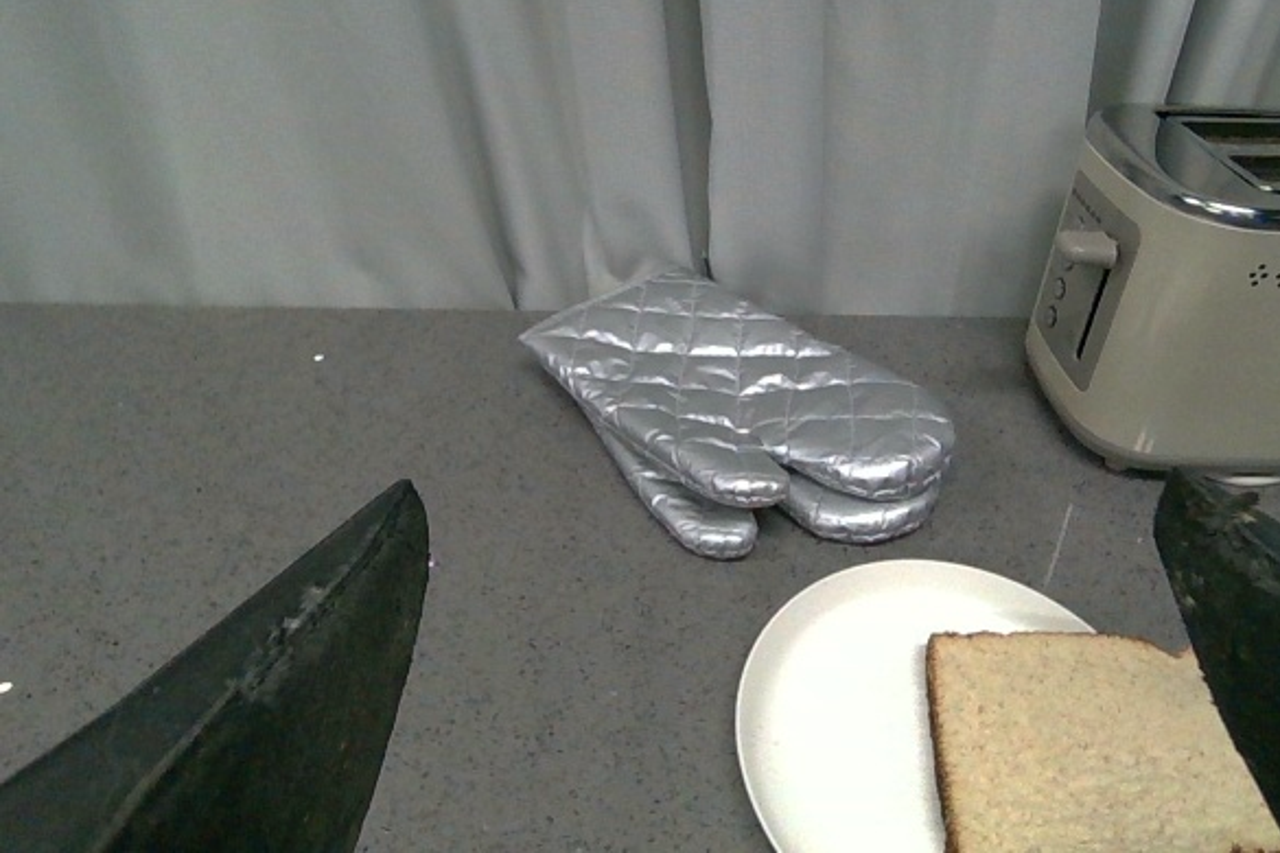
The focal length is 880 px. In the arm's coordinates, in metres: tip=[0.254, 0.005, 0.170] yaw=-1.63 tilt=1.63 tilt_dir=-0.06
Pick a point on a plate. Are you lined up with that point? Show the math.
Plate: pixel (843, 711)
Going straight down, the gripper lands: below the image
Gap right in the image ≈ 0.063 m
Gap up in the image ≈ 0.198 m
Image right, in the arm's axes = (cos(yaw), sin(yaw)) = (cos(-1.63), sin(-1.63)) = (-0.059, -0.998)
Image up, in the arm's axes = (-sin(yaw), cos(yaw)) = (0.998, -0.059)
Move = gap right * image right + gap up * image up = 0.063 * (-0.059, -0.998) + 0.198 * (0.998, -0.059) = (0.194, -0.075) m
Goal = tip + move = (0.254, 0.005) + (0.194, -0.075) = (0.448, -0.070) m
Distance to move = sqrt(0.194^2 + (-0.075)^2) = 0.208 m
Lined up (within 0.02 m)? 0.208 >= 0.02, so no
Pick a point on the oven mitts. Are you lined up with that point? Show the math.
Oven mitts: pixel (745, 405)
Going straight down, the gripper lands: below the image
Gap right in the image ≈ 0.023 m
Gap up in the image ≈ 0.386 m
Image right, in the arm's axes = (cos(yaw), sin(yaw)) = (cos(-1.63), sin(-1.63)) = (-0.059, -0.998)
Image up, in the arm's axes = (-sin(yaw), cos(yaw)) = (0.998, -0.059)
Move = gap right * image right + gap up * image up = 0.023 * (-0.059, -0.998) + 0.386 * (0.998, -0.059) = (0.384, -0.046) m
Goal = tip + move = (0.254, 0.005) + (0.384, -0.046) = (0.638, -0.041) m
Distance to move = sqrt(0.384^2 + (-0.046)^2) = 0.387 m
Lined up (within 0.02 m)? 0.387 >= 0.02, so no
